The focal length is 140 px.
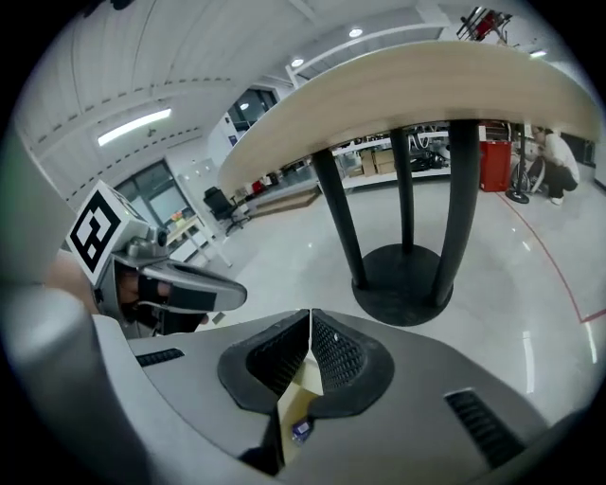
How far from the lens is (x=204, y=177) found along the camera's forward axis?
284.8 centimetres

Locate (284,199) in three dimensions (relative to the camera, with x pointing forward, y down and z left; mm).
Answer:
(2899, -893, 508)

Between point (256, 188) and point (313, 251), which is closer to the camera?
point (313, 251)

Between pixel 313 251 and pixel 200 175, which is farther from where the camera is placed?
pixel 200 175

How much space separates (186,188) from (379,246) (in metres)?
4.021

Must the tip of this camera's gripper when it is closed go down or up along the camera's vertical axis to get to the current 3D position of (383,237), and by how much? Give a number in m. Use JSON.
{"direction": "up", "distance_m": 0.090}

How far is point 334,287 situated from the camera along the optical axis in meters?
0.879

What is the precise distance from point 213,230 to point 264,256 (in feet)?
8.860

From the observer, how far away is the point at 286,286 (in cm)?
106.1

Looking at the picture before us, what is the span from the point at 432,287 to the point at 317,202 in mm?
2064

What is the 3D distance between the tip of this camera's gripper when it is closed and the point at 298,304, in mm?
853

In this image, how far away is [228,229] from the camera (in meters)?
3.057

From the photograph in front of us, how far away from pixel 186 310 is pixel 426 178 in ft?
8.067

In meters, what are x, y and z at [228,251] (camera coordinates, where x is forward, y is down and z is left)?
(2.215, 0.160, 1.347)

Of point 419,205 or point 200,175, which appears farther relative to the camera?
point 200,175

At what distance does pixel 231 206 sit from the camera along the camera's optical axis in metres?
3.159

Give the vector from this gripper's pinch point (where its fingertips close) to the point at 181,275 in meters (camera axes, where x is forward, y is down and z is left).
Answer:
(0.001, -0.021, 0.114)

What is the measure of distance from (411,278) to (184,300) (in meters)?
0.907

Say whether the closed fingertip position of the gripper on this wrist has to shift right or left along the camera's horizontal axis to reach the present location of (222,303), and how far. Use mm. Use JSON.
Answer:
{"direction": "left", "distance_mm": 74}

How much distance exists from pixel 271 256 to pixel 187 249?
118.61 inches

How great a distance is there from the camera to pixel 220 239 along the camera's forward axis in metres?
3.128

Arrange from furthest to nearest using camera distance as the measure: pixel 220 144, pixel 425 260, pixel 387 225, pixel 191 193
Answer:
pixel 220 144
pixel 191 193
pixel 387 225
pixel 425 260

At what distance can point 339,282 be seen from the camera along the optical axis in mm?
893

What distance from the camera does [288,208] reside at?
262.3 cm

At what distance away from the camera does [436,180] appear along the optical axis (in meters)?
1.408

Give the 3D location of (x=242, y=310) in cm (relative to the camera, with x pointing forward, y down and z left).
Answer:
(102.6, 54.9, 53.0)

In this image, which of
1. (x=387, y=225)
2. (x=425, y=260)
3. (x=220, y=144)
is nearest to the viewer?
(x=425, y=260)
